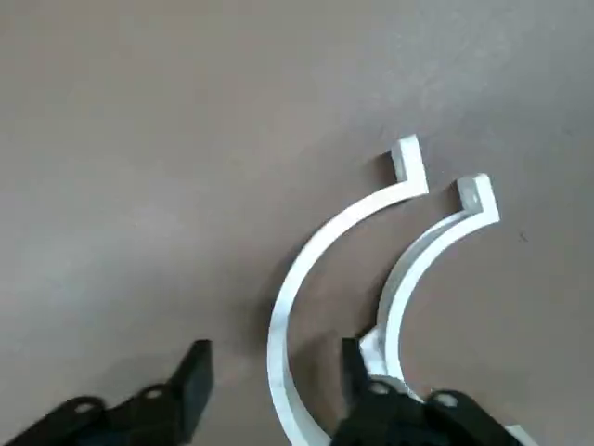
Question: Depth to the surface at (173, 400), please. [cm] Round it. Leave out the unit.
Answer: 11

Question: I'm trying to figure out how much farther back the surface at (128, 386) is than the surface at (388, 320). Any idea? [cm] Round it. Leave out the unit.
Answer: 3

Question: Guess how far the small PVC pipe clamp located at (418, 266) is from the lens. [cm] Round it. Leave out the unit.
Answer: 16

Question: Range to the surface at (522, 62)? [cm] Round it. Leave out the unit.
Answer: 17

